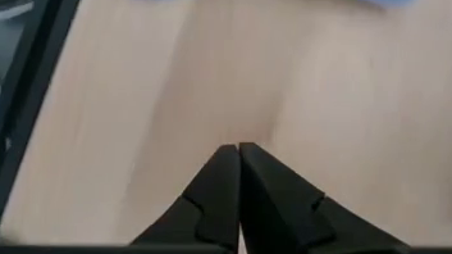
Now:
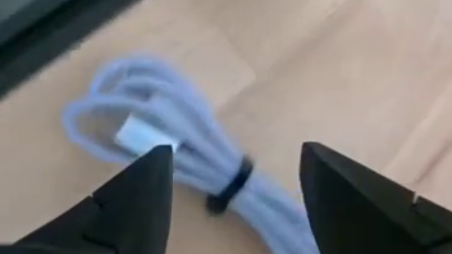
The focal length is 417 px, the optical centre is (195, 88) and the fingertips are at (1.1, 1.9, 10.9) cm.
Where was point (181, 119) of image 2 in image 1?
out of view
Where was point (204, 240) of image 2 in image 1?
[265, 5]
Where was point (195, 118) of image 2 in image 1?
out of view
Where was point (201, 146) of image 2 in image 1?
out of view
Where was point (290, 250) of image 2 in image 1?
out of view
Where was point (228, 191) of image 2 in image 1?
out of view
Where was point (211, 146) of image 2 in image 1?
out of view
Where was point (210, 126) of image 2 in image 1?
out of view
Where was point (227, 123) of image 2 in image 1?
out of view
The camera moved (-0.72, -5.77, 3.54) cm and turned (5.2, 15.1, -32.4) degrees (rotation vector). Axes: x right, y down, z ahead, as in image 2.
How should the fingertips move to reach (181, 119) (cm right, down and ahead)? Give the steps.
Match in image 1: out of view, so can't triangulate
Estimated depth ≈ 12.3 cm
Right of the camera = (x - centre x) × depth / focal length = (181 - 195) × 12.3 / 417 = -0.4 cm
Down from the camera = (y - centre y) × depth / focal length = (119 - 88) × 12.3 / 417 = 0.9 cm
Offset = (right, down, depth) - fingertips = (-0.4, 0.9, 12.3) - (1.1, 1.9, 10.9) = (-1.5, -1.0, 1.4) cm
Between the fingers? no
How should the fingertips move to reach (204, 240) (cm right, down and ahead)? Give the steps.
Match in image 1: (265, 5)
Lens distortion: small
With the camera's turn undone = (265, 5) rotated by (-5.2, -15.1, 32.4) degrees = (182, 62)
Parallax in y = 62 - 240 = -178 px
Pixels from centre = 62 - 88 = -26 px
Depth = (focal length × move down - pixels from centre × move ahead) / parallax = (417 × (-5.77) - (-26) × 3.54) / (-178) = (-2406.09 - (-92.04)) / (-178) = -2314.05 / (-178) = 13.0 cm
Right of the camera = (x - centre x) × depth / focal length = (204 - 195) × 13.0 / 417 = 0.3 cm
Down from the camera = (y - centre y) × depth / focal length = (240 - 88) × 13.0 / 417 = 4.7 cm
Offset = (right, down, depth) - fingertips = (0.3, 4.7, 13.0) - (1.1, 1.9, 10.9) = (-0.8, 2.8, 2.1) cm
Between the fingers? no
